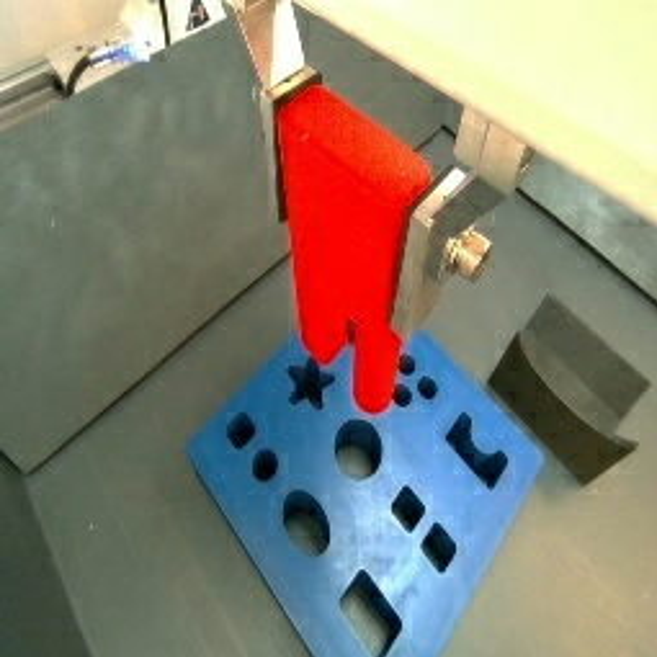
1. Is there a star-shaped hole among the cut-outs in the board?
Yes, there is.
2. What's the as-the-crow-flies distance from the blue slab at column 390, row 477 to pixel column 501, row 21? Round it.
About 32 centimeters.
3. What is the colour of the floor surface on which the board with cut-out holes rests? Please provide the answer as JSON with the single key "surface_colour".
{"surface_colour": "grey"}
4. what is distance between pixel column 230, row 568 and pixel column 289, row 171
Round it.
About 31 centimeters.
5. Estimate the camera's range to the blue slab at column 390, row 477. Round it.
About 35 centimeters.
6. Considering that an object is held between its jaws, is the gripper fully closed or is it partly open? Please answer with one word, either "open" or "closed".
Open
7. Depth of pixel column 289, row 171 from the viewer? Round it.
About 14 centimeters.
